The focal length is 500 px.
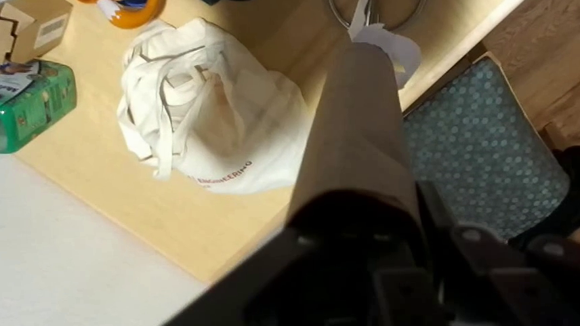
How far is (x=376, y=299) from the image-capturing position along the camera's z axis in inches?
3.84

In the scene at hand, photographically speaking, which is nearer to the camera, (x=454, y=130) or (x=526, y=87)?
(x=454, y=130)

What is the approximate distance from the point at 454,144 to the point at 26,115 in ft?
2.612

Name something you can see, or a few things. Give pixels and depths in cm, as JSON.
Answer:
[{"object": "cloth bag", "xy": [218, 123], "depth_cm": 65.9}]

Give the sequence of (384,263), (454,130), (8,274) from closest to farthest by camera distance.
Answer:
1. (384,263)
2. (8,274)
3. (454,130)

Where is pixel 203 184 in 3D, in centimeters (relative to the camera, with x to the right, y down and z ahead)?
(-12.1, 3.1, 71.1)

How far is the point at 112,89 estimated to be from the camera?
2.601ft

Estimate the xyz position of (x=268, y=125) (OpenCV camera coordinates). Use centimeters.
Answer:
(-2.8, -5.0, 67.2)

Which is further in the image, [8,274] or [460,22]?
[8,274]

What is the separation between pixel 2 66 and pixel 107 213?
30.7 centimetres

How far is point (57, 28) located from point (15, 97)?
0.123 m

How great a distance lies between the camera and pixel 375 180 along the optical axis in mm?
130

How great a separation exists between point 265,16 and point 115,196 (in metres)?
0.436

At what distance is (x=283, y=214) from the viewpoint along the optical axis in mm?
860

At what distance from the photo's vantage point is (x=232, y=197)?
0.858 meters

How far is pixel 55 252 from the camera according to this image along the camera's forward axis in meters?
0.847

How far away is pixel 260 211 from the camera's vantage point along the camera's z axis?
0.865m

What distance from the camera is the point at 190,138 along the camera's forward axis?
0.663m
